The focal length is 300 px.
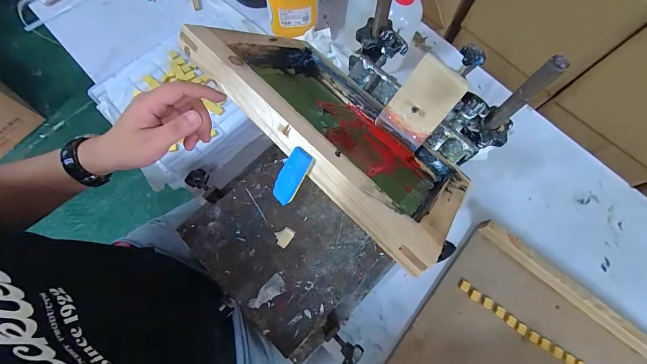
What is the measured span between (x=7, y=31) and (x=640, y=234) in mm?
2186

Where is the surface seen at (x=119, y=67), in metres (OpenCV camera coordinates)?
(-0.397, -0.224, 0.589)

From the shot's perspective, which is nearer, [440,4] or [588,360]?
[588,360]

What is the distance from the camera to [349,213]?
0.25 m

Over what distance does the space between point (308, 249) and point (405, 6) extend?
0.42 m

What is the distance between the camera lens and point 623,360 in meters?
0.47

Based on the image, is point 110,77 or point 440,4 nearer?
point 110,77

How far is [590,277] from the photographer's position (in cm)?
52.3

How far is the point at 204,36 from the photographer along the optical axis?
0.28 meters

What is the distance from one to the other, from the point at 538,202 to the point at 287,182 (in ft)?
1.73

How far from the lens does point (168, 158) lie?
50.2cm

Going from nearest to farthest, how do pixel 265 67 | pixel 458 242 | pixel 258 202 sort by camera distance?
pixel 265 67
pixel 258 202
pixel 458 242

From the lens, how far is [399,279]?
0.50 meters

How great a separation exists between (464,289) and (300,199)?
11.97 inches

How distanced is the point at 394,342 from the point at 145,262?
385 millimetres

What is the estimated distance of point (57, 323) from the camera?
24.0 cm

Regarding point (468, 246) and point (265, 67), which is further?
point (468, 246)

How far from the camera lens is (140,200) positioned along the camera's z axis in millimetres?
1189

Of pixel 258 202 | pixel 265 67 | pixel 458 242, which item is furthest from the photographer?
pixel 458 242

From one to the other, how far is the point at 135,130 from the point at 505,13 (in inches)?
40.96

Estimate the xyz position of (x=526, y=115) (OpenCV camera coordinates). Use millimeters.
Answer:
(403, -131, 601)

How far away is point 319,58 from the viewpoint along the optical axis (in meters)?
0.42

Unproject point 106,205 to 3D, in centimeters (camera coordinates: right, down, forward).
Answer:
(-82.0, 9.0, 114.5)
